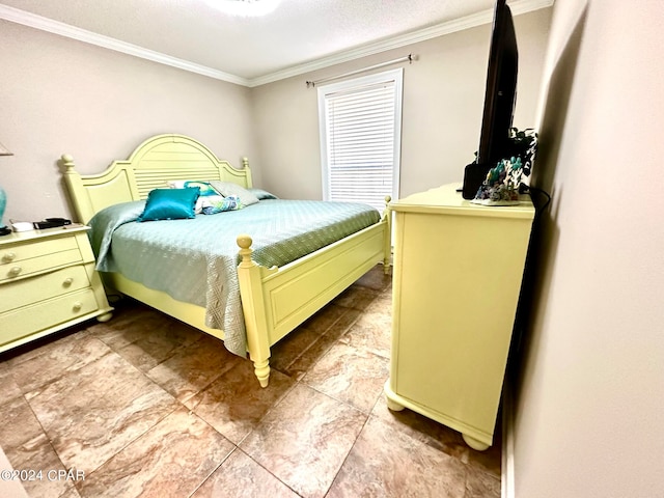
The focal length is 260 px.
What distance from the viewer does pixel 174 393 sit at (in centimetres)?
145

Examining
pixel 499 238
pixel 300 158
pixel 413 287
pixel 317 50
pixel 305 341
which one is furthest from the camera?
pixel 300 158

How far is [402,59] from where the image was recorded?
2645mm

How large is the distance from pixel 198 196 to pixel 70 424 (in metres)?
1.88

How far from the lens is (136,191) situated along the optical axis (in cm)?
268

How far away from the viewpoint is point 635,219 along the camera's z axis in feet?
1.20

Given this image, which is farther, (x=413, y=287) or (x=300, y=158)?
(x=300, y=158)

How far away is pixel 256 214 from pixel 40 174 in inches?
68.4

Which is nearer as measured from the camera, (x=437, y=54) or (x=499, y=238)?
(x=499, y=238)

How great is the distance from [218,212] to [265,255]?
1.40 metres

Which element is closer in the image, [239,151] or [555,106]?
[555,106]

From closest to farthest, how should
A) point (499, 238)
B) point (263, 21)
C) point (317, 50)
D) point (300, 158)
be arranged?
point (499, 238)
point (263, 21)
point (317, 50)
point (300, 158)

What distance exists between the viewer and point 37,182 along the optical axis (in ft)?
7.06

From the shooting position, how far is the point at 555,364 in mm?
633

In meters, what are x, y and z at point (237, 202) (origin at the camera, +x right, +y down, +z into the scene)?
(-0.99, -0.48, 2.77)

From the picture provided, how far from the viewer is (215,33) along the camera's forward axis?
93.0 inches

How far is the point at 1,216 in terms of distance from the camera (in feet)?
5.97

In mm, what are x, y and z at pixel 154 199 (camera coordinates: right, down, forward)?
(-1540, -427, 2293)

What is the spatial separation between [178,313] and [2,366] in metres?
1.14

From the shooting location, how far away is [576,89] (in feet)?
2.63

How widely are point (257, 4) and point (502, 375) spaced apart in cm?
263

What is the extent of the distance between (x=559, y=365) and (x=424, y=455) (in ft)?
2.55

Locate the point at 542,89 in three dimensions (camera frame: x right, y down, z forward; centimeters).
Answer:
(156, -118, 197)
